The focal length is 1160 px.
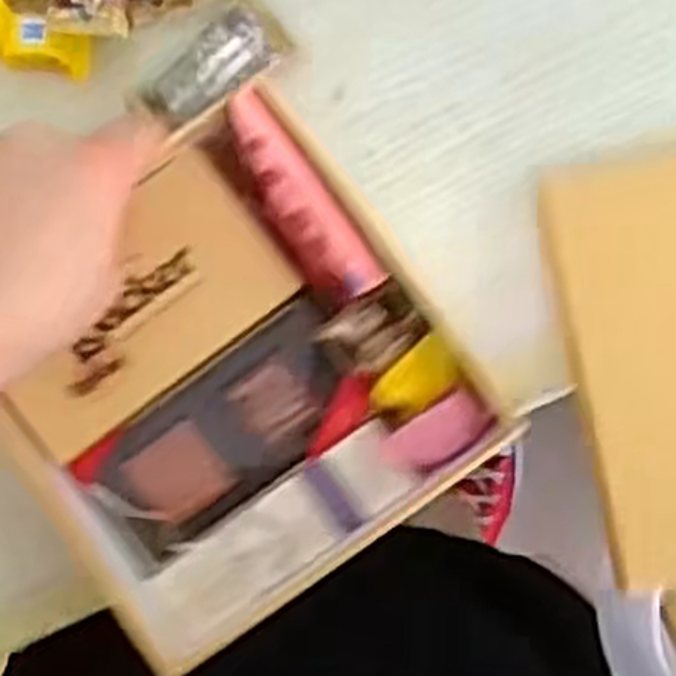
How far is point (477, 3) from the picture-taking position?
502 mm

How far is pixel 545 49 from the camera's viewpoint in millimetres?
506

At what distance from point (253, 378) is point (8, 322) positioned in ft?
0.43

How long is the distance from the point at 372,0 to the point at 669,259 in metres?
0.17

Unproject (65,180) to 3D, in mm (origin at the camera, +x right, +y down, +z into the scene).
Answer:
(-90, -52, 380)

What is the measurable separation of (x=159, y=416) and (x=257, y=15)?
0.18m

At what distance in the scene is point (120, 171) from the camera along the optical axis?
15.44 inches

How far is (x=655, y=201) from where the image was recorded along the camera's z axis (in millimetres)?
493

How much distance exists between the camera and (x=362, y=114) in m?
0.51

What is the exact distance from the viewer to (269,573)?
46.8 centimetres

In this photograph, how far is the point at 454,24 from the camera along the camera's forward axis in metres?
0.50

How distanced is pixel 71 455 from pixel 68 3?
19.6 cm

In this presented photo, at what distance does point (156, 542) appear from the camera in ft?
1.55

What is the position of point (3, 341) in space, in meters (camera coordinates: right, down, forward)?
(-0.104, 0.001, 0.360)

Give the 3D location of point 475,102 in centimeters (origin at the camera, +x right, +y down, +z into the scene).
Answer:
(6.0, -10.3, 50.5)

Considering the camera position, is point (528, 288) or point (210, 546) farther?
point (528, 288)

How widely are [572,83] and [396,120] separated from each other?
0.08 m

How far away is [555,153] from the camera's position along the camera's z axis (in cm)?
50.5

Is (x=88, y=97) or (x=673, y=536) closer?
(x=673, y=536)

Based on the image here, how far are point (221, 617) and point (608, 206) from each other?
0.770 feet
